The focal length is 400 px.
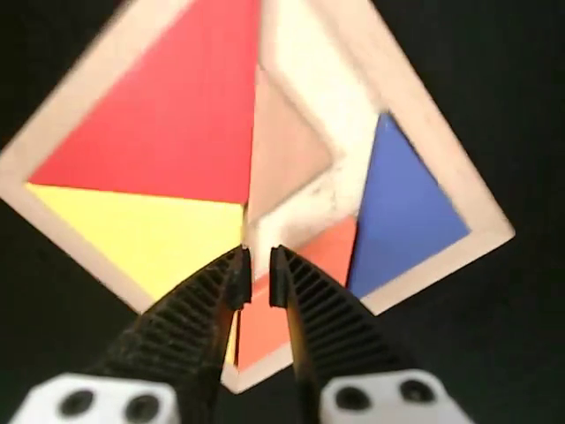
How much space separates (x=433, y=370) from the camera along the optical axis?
16.8 centimetres

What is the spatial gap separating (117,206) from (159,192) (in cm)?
1.5

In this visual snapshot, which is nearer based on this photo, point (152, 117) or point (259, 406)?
point (152, 117)

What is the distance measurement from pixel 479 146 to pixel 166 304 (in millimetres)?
105

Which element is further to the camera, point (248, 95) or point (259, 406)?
point (259, 406)

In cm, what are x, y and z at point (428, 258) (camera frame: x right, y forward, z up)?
(5.2, 13.9, -1.8)

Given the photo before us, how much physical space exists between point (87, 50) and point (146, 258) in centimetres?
7.0

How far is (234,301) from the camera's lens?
4.58 inches

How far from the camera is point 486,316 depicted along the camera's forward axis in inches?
6.12

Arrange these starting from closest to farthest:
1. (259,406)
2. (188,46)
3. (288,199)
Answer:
(188,46)
(288,199)
(259,406)

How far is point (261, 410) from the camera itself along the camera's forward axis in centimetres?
17.9

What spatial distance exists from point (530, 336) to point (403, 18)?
0.132 m

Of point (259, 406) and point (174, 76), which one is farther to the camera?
point (259, 406)

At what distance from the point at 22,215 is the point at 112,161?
3.9 centimetres

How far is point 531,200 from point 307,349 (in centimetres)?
9.7

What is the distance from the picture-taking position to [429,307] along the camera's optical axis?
0.154 meters

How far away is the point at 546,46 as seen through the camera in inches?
4.49

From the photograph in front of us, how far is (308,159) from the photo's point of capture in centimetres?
12.8

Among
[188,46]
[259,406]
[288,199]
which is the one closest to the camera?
[188,46]

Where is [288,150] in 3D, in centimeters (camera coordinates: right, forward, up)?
(0.3, 12.7, 1.7)

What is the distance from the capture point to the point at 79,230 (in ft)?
0.453

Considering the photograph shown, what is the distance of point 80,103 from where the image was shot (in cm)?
11.7

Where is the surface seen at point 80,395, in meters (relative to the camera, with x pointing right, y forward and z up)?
(-0.036, 0.074, -0.035)
